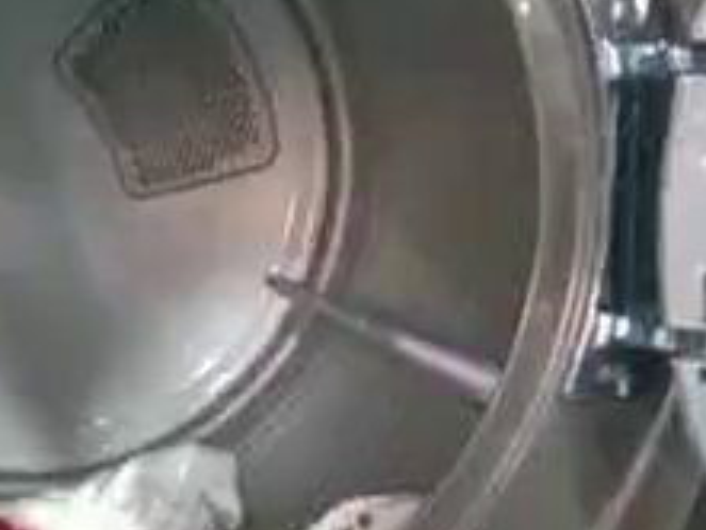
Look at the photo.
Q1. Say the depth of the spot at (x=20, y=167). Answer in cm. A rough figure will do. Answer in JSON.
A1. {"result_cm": 26}

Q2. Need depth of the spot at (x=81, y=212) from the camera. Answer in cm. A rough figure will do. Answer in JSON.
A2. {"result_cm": 26}

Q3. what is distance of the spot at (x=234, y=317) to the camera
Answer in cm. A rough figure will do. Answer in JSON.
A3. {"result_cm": 27}

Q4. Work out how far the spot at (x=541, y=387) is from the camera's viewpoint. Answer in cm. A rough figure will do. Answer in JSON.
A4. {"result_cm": 23}

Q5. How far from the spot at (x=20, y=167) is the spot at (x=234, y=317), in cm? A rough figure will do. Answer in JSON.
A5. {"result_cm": 7}

